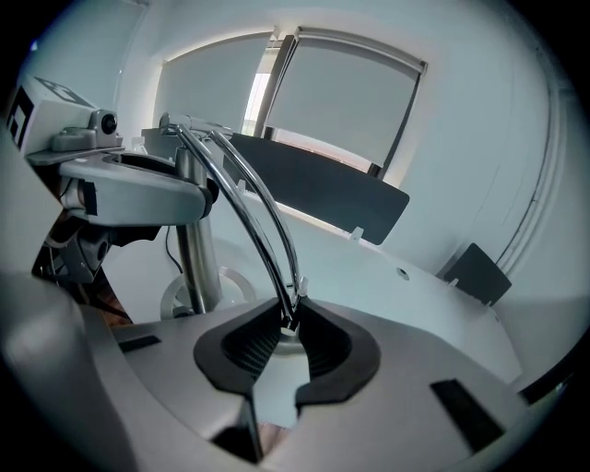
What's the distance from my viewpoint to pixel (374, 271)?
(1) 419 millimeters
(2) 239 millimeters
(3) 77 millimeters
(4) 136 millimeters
(1) 419 millimeters

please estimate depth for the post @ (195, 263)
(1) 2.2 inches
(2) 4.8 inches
(2) 4.8 inches

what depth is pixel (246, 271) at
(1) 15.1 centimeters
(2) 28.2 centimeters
(2) 28.2 centimeters

